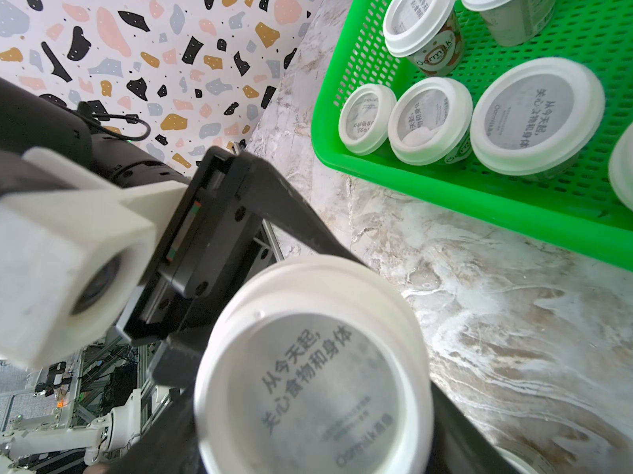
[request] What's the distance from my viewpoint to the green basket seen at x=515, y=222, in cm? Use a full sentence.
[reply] The green basket seen at x=515, y=222 is at a depth of 16.2 cm.
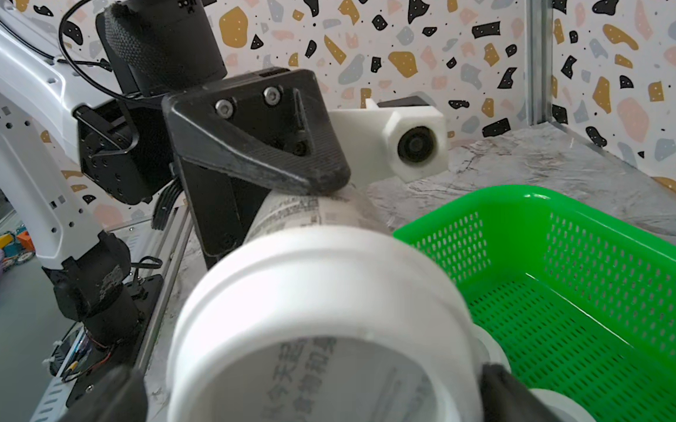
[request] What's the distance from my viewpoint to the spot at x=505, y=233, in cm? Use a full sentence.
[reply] The spot at x=505, y=233 is at a depth of 48.0 cm.
